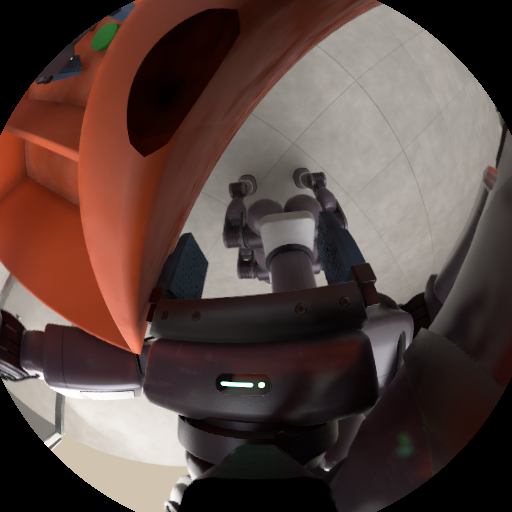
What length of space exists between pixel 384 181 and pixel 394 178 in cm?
10.5

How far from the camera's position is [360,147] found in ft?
2.572

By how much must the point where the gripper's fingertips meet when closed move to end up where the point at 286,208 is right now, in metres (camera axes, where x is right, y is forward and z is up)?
(0.111, 0.470, 0.161)

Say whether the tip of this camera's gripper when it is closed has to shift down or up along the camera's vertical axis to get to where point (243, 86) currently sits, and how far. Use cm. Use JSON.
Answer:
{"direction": "up", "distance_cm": 2.1}

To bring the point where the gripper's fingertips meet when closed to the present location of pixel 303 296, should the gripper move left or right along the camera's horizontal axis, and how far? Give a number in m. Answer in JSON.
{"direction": "right", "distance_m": 0.018}

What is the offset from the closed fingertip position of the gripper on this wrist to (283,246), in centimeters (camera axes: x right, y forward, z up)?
(9.7, 46.7, 2.1)

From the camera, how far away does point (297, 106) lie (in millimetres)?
652

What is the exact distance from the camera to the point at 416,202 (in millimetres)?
1005

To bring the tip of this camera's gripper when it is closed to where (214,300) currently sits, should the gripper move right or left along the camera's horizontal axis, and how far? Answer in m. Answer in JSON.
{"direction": "left", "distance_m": 0.018}

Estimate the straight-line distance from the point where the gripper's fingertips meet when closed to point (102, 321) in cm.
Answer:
25.3

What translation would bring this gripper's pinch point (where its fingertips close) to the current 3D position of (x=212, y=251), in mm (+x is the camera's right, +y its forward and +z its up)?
(-388, 1353, 27)

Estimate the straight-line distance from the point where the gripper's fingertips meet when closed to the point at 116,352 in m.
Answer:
0.260

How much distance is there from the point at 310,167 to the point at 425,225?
153.7cm

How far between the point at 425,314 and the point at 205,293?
2109mm

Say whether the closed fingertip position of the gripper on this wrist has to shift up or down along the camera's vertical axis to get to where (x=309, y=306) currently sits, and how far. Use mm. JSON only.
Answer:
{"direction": "down", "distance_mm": 32}

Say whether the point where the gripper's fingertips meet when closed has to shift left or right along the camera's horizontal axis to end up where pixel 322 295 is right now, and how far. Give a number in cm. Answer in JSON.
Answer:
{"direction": "right", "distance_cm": 2.5}

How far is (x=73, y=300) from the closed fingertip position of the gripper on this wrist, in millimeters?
288

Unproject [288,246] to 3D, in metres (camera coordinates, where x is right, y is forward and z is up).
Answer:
(0.115, 0.596, 0.034)

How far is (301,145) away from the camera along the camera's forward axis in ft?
2.717

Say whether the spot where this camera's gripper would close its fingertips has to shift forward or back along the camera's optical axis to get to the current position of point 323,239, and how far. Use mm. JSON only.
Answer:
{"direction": "back", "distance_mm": 22}
